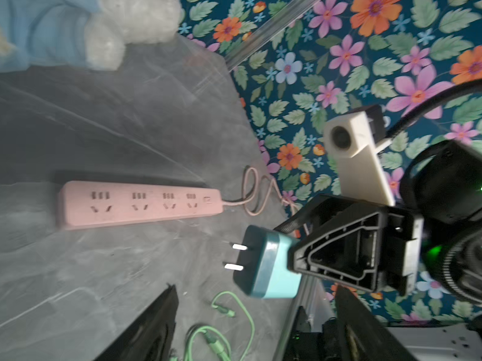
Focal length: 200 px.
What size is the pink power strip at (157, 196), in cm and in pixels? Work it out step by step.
Actual size ≈ 22.8 cm
Endpoints: (59, 206), (219, 191)
Apparent size = sqrt((219 - 59)^2 + (206 - 191)^2) = 161 px
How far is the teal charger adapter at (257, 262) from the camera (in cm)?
12.7
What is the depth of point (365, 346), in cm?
7.3
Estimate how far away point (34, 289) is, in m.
0.18
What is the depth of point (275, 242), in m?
0.13
